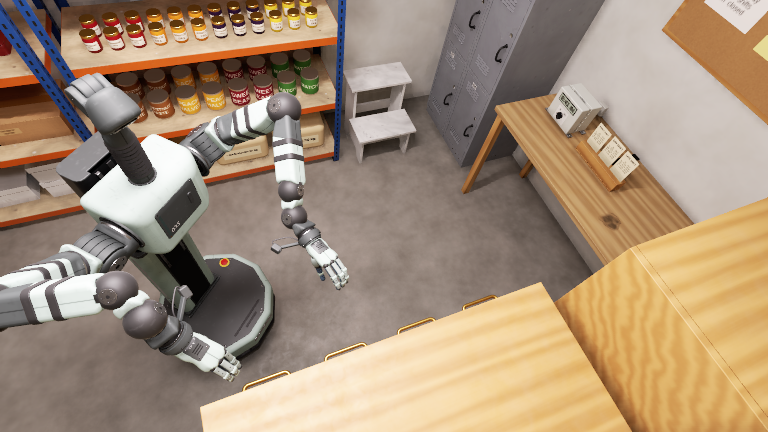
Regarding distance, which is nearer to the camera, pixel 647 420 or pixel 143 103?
pixel 647 420

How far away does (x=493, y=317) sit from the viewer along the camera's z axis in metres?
1.000

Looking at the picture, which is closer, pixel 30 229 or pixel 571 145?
pixel 571 145

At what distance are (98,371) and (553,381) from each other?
2.032m

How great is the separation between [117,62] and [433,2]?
1.800m

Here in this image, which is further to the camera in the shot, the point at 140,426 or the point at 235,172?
the point at 235,172

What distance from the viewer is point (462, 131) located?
2695 mm

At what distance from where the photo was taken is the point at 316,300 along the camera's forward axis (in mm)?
2221

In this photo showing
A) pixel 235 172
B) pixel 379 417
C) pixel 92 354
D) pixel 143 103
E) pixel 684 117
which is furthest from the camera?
pixel 235 172

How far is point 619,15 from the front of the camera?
6.394ft

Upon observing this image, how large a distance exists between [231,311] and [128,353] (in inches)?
22.90

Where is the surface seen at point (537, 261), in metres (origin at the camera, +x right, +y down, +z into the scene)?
(0.966, 0.286, 2.530)

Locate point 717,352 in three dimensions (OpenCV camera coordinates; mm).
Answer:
(597, 244, 720)

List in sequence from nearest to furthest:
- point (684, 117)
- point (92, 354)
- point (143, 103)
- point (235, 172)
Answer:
point (684, 117) < point (92, 354) < point (143, 103) < point (235, 172)

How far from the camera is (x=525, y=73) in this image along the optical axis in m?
2.241

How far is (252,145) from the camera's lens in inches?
95.18

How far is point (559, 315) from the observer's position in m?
1.025

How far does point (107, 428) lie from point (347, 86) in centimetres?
218.1

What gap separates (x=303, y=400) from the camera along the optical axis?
850mm

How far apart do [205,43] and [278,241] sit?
1.104 m

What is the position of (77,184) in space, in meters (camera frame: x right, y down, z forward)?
(-0.784, -0.081, 1.029)

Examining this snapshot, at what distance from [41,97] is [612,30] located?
2.783m

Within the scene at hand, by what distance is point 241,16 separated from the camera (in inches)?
71.50
